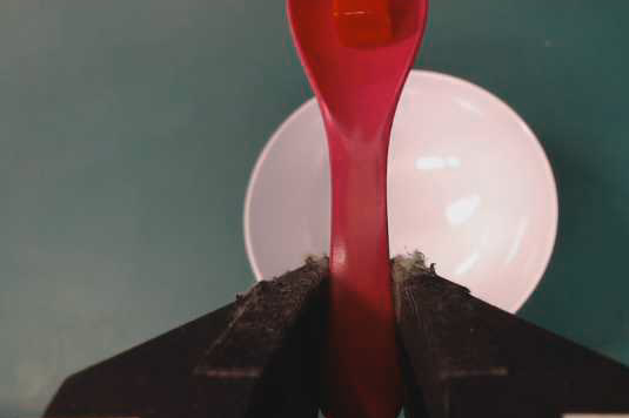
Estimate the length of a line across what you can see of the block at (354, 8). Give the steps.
True size ≈ 1.3 cm
Edge pixels: (331, 10), (390, 6)
Apparent size = √((390 - 331)² + (10 - 6)²) = 59 px
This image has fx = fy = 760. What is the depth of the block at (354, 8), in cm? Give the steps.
Distance from the camera = focal length · true size / apparent size = 760 · 1.3 / 59 = 16.7 cm
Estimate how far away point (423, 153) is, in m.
0.448
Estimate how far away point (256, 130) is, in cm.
49.0
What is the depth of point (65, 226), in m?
0.488
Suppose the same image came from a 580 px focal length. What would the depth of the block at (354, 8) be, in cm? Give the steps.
Distance from the camera = focal length · true size / apparent size = 580 · 1.3 / 59 = 12.8 cm
